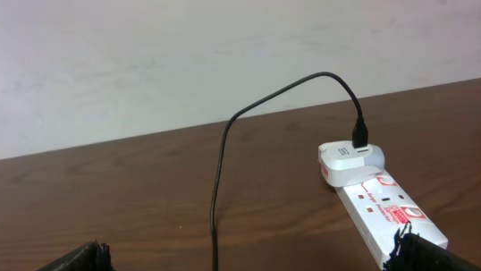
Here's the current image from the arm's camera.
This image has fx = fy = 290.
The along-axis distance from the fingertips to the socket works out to 18.4 cm.
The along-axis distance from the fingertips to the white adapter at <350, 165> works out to 22.6 cm.
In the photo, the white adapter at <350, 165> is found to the right of the gripper.
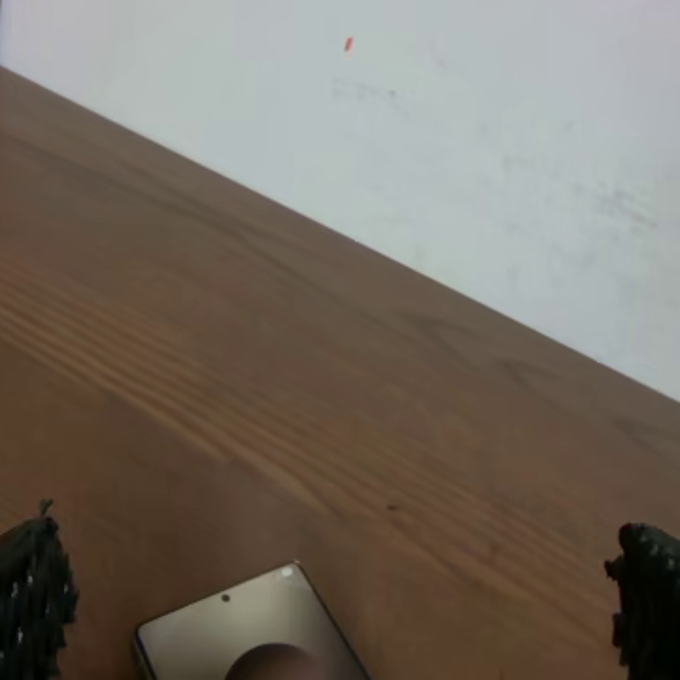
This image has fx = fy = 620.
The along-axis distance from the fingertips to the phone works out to 9.7 cm.
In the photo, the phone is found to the left of the gripper.
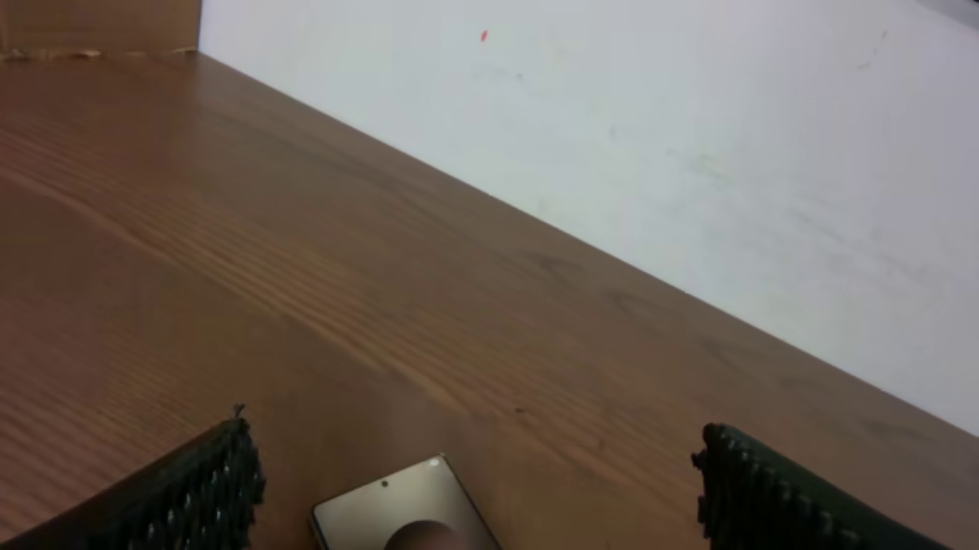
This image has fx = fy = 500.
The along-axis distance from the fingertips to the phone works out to 9.7 cm.
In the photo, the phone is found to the left of the gripper.
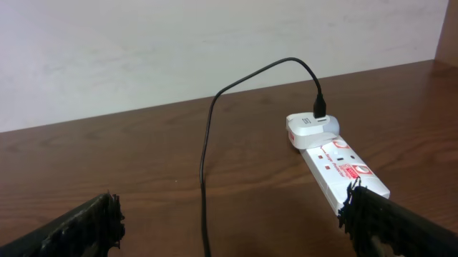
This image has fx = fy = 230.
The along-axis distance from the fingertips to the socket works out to 18.4 cm.
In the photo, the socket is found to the right of the gripper.
